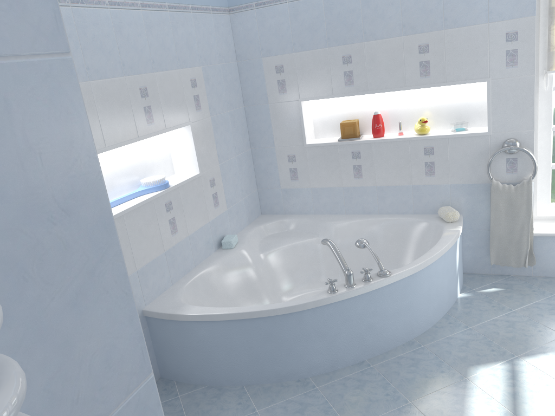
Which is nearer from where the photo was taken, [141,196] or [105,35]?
[105,35]

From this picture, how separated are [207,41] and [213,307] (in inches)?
70.7

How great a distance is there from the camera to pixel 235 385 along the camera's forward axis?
260 cm

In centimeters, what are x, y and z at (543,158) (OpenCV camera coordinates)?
(176, -32, 317)

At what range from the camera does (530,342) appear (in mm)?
2596

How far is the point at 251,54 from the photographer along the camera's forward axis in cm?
354

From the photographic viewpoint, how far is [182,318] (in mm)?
2522

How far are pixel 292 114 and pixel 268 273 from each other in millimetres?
1182

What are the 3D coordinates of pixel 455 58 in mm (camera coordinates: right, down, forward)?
(1114, -937, 3017)

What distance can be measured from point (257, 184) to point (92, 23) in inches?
73.2

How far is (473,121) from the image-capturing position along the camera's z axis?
3.27m

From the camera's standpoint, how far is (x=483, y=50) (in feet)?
9.65

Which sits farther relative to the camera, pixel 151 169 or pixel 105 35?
pixel 151 169

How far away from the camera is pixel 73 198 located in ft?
1.40

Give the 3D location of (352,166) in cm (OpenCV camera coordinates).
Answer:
(55, -30, 352)

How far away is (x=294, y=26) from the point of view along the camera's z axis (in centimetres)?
335

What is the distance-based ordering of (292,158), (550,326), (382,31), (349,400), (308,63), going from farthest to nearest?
(292,158) > (308,63) > (382,31) > (550,326) > (349,400)

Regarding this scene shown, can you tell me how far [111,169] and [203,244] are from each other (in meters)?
0.80

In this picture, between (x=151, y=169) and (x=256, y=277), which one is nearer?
(x=151, y=169)

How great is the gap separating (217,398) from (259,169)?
1860 millimetres

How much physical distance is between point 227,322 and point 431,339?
3.88 feet

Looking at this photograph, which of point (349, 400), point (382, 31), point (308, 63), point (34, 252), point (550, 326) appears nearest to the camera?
point (34, 252)

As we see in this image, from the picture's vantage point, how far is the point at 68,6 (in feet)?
7.18
